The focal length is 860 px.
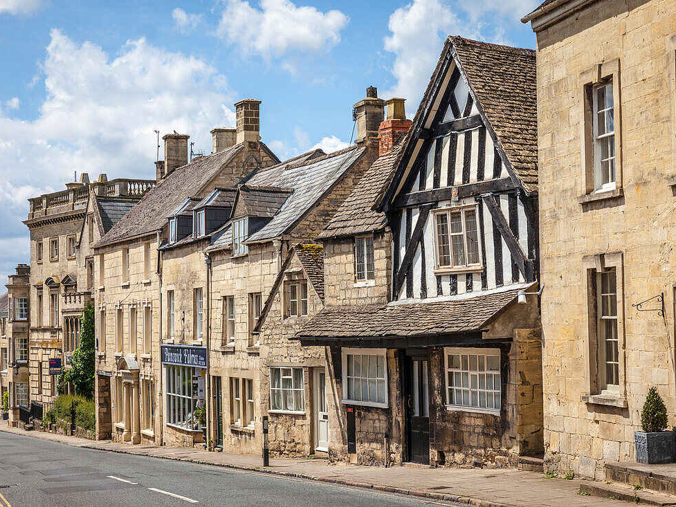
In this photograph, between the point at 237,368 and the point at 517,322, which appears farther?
the point at 237,368

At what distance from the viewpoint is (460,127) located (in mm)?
19149

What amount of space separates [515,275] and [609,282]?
3145 millimetres

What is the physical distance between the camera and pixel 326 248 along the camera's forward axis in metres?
23.5

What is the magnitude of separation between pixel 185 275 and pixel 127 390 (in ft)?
32.6

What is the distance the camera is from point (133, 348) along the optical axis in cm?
3900

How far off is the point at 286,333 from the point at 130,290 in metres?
16.1

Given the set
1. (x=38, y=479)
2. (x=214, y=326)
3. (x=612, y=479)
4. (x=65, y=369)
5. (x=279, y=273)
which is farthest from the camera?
(x=65, y=369)

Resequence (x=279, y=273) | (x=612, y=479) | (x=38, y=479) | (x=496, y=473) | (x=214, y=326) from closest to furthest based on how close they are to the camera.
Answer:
(x=612, y=479)
(x=496, y=473)
(x=38, y=479)
(x=279, y=273)
(x=214, y=326)

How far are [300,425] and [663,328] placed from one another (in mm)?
13235

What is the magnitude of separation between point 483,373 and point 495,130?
200 inches

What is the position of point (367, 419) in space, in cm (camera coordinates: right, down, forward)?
(74, 413, 2134)

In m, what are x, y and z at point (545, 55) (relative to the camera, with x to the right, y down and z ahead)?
(3.92, -3.74, 16.19)

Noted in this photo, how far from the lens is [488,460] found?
17.6 m

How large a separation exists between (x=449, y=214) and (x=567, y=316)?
4653 mm

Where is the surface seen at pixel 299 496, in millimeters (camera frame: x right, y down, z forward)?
(-685, 4294, 15166)

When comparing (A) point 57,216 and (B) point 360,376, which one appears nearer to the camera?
(B) point 360,376

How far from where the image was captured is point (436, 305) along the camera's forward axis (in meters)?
19.3

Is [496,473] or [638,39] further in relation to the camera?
[496,473]

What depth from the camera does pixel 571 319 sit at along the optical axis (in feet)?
50.8

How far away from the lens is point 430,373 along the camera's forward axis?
19.4 meters

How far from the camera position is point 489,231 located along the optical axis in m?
18.4

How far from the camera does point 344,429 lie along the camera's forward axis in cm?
2209
